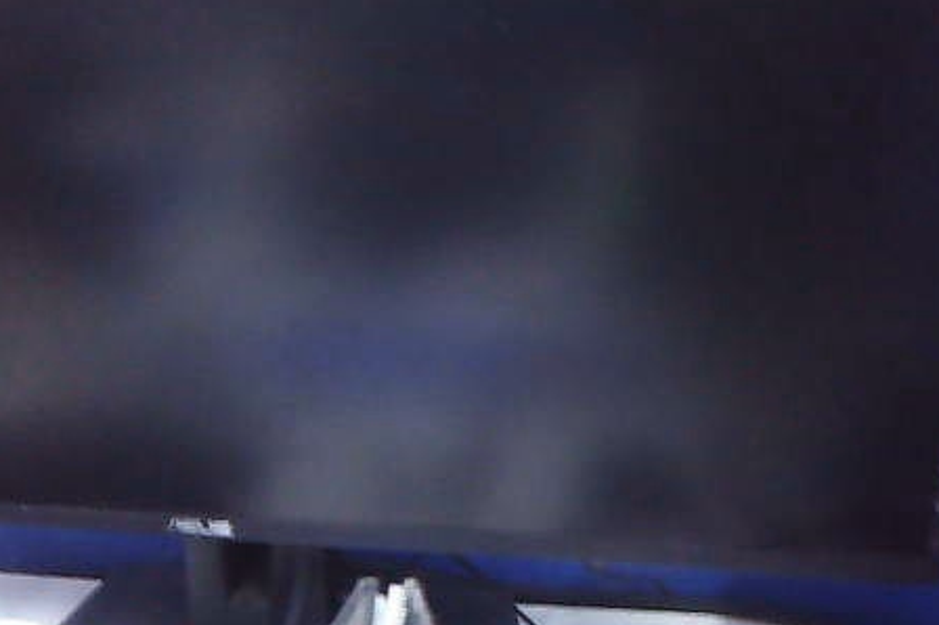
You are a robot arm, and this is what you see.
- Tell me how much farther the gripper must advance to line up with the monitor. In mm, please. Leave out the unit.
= 262
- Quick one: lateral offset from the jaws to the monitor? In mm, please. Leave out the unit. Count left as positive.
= +44
